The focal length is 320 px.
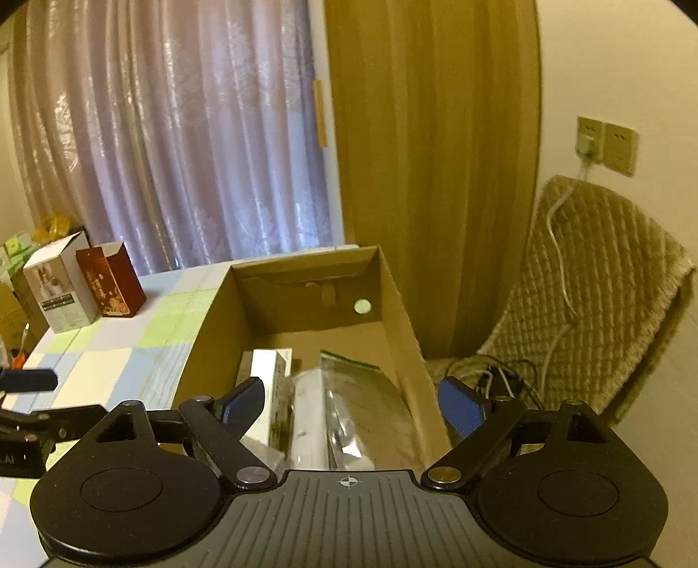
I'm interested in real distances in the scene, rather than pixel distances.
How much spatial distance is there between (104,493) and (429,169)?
2.413 feet

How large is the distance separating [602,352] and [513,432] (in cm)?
55.9

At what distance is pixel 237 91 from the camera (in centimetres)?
116.2

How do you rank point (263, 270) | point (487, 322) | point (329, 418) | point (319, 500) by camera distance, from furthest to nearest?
point (487, 322) > point (263, 270) > point (329, 418) > point (319, 500)

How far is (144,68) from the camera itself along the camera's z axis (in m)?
0.978

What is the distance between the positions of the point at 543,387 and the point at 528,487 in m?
0.719

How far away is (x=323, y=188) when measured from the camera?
147.1 cm

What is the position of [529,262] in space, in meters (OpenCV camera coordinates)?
(0.426, -0.093, 0.681)

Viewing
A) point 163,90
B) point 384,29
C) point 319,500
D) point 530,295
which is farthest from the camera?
point 163,90

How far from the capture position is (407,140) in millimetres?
620

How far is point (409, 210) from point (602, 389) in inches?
21.76

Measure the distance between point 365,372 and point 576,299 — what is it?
47.3cm

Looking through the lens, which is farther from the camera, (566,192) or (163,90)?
(163,90)

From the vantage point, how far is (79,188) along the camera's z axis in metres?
1.217

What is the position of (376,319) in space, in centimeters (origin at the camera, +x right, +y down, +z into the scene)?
(4.2, 2.6, 50.1)

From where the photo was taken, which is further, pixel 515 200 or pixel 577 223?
pixel 515 200

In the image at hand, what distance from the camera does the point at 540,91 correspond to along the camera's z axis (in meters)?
0.557

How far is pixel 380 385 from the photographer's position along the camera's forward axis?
0.340 metres

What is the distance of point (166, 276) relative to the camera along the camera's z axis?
707mm

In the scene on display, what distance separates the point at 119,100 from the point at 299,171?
3.229 ft

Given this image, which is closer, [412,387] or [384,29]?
[412,387]

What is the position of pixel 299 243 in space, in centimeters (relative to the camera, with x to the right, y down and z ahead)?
(-25.2, -30.0, 162.8)

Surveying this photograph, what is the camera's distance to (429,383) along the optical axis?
23.1cm
